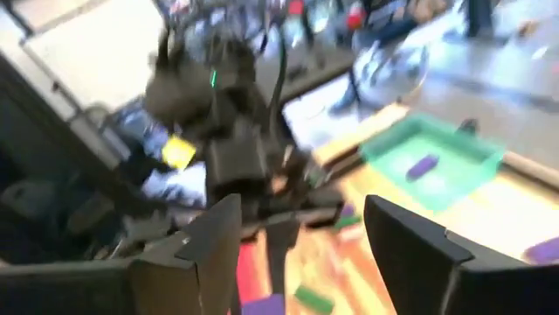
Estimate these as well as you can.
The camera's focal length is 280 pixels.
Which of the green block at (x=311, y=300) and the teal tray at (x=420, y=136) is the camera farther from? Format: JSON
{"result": "teal tray"}
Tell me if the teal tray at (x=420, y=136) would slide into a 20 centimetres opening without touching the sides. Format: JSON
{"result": false}
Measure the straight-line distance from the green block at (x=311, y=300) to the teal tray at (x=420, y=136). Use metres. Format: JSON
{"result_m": 0.506}
